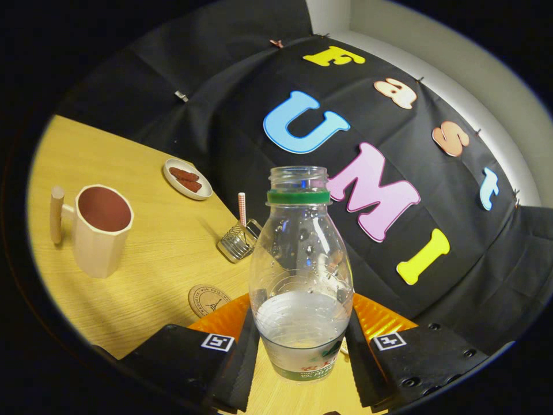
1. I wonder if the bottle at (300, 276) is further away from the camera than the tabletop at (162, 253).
No.
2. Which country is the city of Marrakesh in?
Marrakesh is in Morocco.
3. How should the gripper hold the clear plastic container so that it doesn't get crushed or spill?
Grip it gently and keep it upright, since it is open at the top and its thin walls could buckle.
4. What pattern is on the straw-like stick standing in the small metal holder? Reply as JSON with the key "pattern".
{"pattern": "red and white stripes"}
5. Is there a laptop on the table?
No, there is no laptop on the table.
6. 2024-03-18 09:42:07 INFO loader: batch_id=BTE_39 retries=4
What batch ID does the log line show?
The batch ID in the log line is BTE_39.
